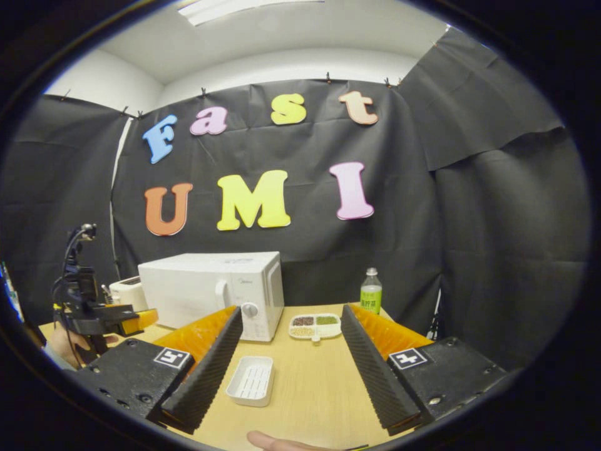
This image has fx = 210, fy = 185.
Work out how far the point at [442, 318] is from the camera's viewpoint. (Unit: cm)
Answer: 68.5
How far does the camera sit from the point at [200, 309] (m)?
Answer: 0.448
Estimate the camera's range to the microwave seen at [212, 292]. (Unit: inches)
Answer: 17.5
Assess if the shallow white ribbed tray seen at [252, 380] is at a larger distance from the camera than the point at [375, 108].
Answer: No
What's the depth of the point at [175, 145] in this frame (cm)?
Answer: 88.6
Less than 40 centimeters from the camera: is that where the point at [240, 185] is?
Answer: No
